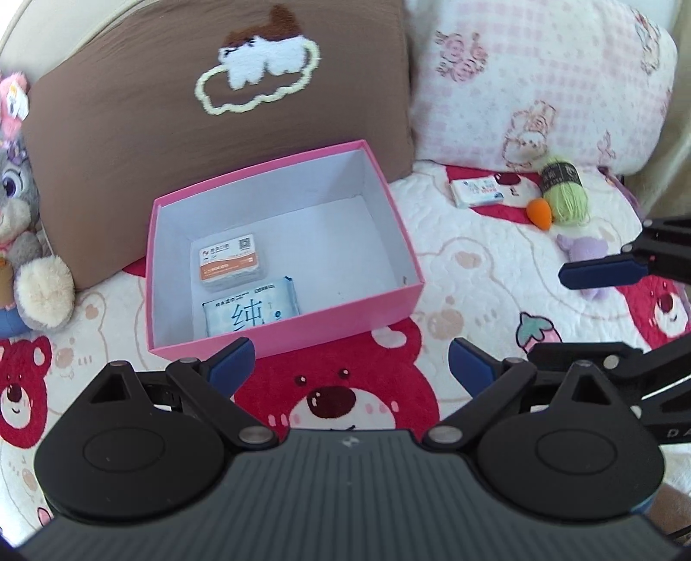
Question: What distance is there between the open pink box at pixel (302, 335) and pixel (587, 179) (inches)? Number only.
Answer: 23.4

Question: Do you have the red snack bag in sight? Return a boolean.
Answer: false

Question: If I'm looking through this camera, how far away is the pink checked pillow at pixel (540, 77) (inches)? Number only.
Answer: 14.3

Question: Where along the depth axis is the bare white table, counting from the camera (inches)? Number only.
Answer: not in the image

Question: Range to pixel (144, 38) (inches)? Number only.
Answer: 10.9

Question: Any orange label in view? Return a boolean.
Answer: true

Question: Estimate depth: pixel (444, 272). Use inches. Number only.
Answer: 16.4

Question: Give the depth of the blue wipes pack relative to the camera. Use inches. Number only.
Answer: 15.0

